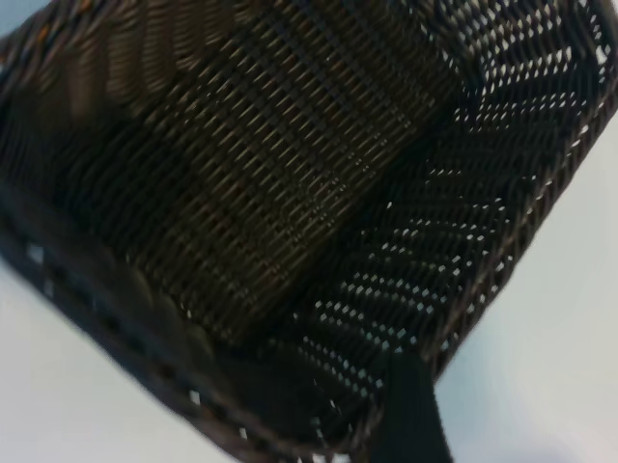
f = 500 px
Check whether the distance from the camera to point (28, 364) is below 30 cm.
Yes
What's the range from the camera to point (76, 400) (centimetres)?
Around 20.3 cm.
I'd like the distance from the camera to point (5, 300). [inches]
Maybe 7.7 in.
